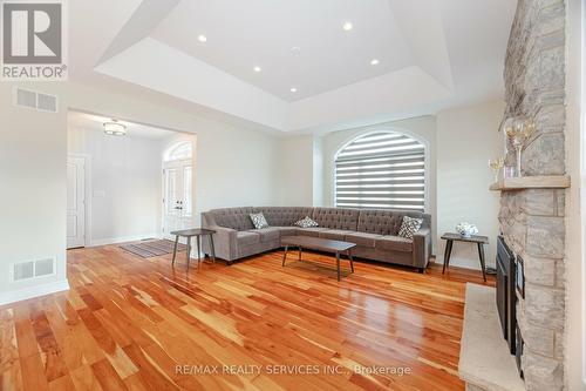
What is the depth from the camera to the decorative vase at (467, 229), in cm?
369.3
